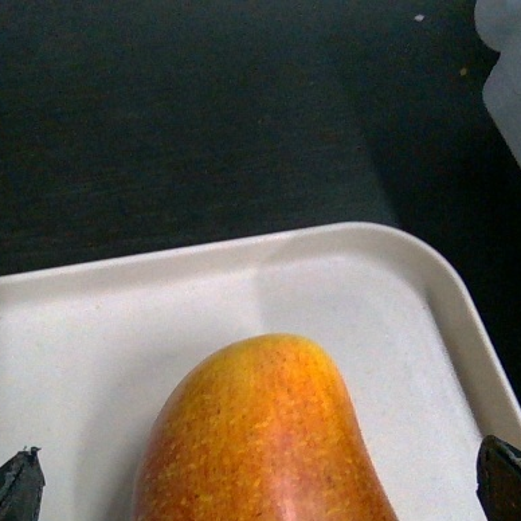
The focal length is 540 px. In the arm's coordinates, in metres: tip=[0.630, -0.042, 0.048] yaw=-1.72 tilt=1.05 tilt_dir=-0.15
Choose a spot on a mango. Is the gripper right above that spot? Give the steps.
Mango: pixel (282, 504)
Spot straight below the gripper: (251, 464)
Offset right in the picture ≈ 0.005 m
Offset up in the picture ≈ -0.007 m
Picture right, in the arm's axes = (cos(yaw), sin(yaw)) = (cos(-1.72), sin(-1.72)) = (-0.149, -0.989)
Picture up, in the arm's axes = (-sin(yaw), cos(yaw)) = (0.989, -0.149)
Move = offset right × picture right + offset up × picture up = 0.005 × (-0.149, -0.989) + (-0.007) × (0.989, -0.149) = (-0.008, -0.004) m
Goal = tip + move = (0.630, -0.042) + (-0.008, -0.004) = (0.622, -0.046) m
Distance to move = √((-0.008)² + (-0.004)²) = 0.009 m
Lined up (within 0.02 m)? 0.009 < 0.02, so yes
